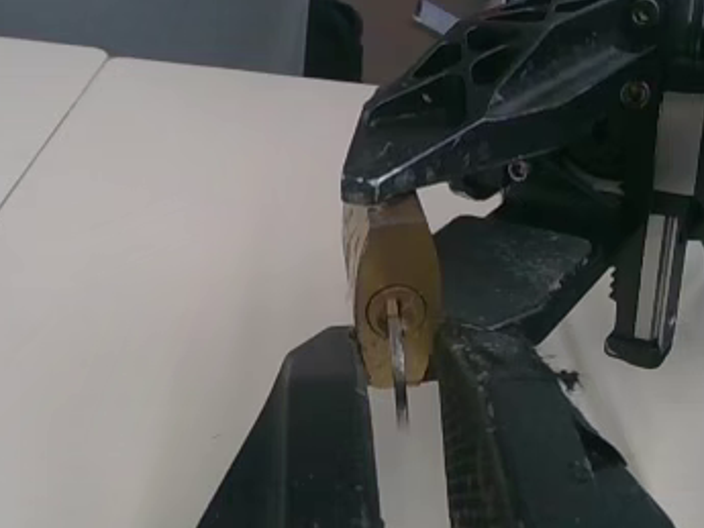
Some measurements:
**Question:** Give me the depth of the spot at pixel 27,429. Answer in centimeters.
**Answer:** 30 centimeters, roughly.

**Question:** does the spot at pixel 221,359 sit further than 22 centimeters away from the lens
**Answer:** Yes

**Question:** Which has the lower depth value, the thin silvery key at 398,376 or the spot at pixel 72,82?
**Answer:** The thin silvery key at 398,376, it seems.

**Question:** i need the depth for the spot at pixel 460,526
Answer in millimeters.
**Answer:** I'd say 76 millimeters.

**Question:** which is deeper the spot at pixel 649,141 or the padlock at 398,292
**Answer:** The farther one is the spot at pixel 649,141.

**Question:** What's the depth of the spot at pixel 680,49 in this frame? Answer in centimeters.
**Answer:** It's 14 centimeters away.

